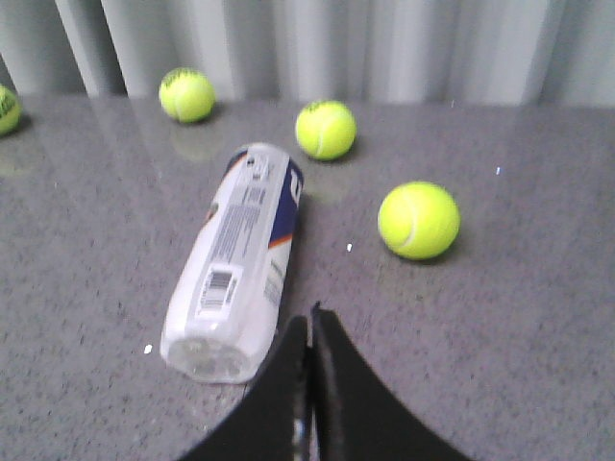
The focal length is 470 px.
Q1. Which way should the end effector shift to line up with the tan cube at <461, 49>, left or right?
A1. not in view

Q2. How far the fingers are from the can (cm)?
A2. 21.4cm

